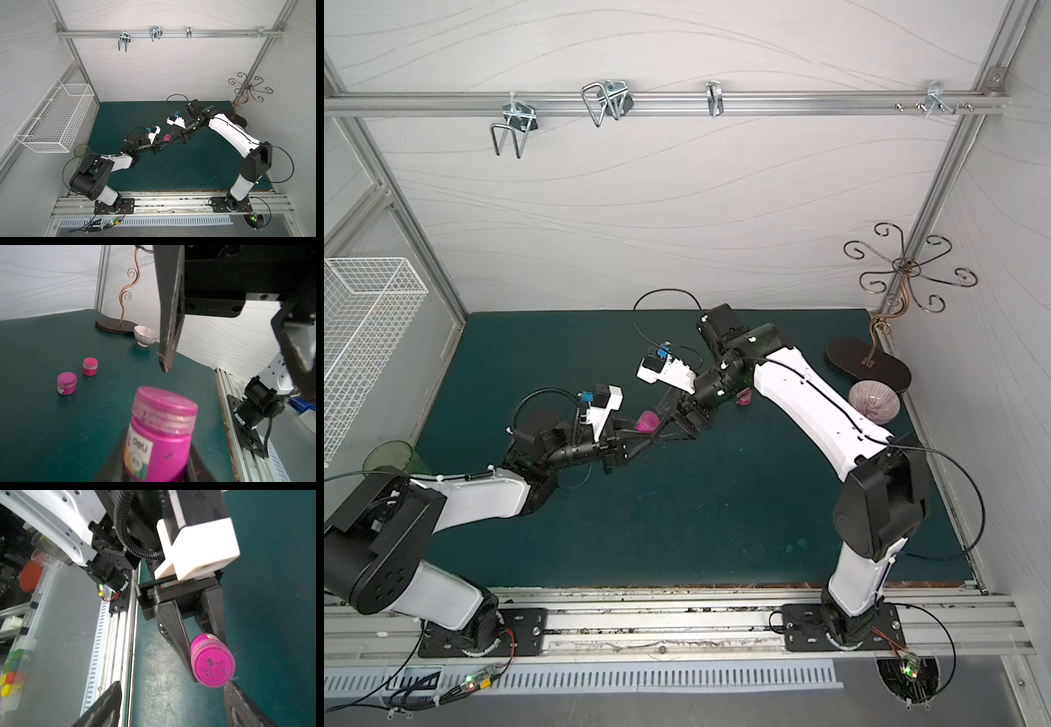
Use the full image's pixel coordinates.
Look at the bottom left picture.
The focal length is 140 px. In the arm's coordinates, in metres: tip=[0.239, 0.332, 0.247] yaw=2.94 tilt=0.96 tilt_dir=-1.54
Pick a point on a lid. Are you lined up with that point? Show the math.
Lid: at (212, 666)
Where the gripper would land, going straight down: (204, 685)
Error right in the picture ≈ 0.028 m
Error up in the picture ≈ 0.014 m
Picture right, in the arm's axes = (cos(yaw), sin(yaw)) = (cos(2.94), sin(2.94)) = (-0.980, 0.200)
Picture up, in the arm's axes = (-sin(yaw), cos(yaw)) = (-0.200, -0.980)
Move = error right * picture right + error up * picture up = 0.028 * (-0.980, 0.200) + 0.014 * (-0.200, -0.980) = (-0.030, -0.008) m
Goal = tip + move = (0.239, 0.332) + (-0.030, -0.008) = (0.209, 0.324) m
Length of the move = sqrt((-0.030)^2 + (-0.008)^2) = 0.031 m
Lined up (within 0.02 m)? 0.031 >= 0.02, so no
